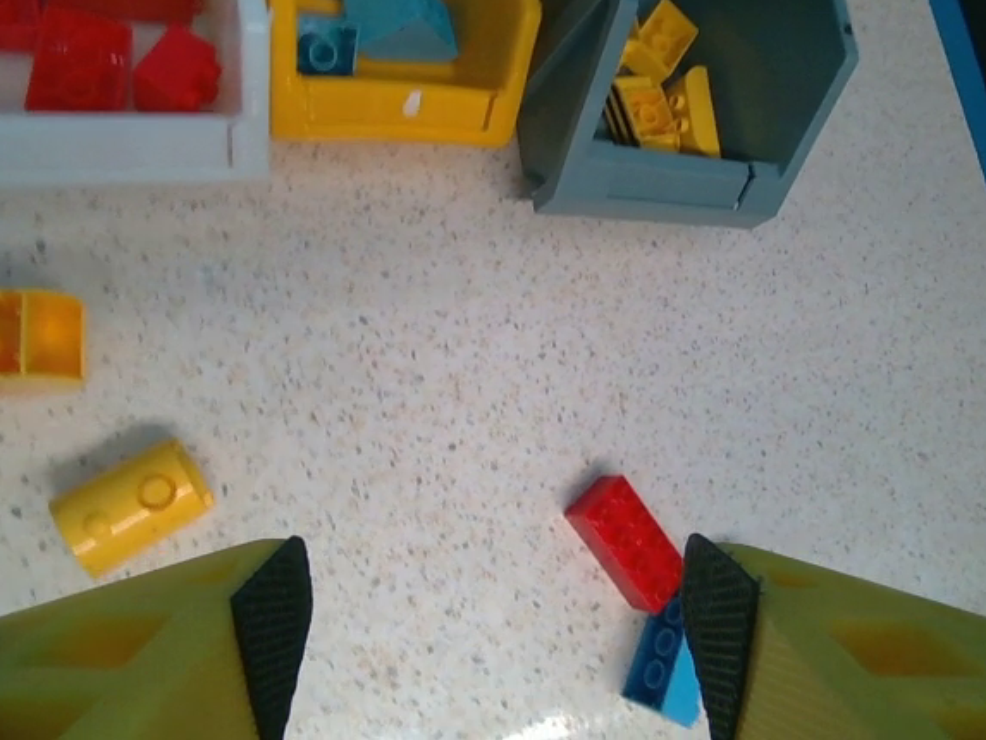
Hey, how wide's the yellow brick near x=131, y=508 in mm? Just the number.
31
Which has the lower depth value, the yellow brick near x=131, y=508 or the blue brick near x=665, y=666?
yellow brick
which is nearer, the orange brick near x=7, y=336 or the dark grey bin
orange brick
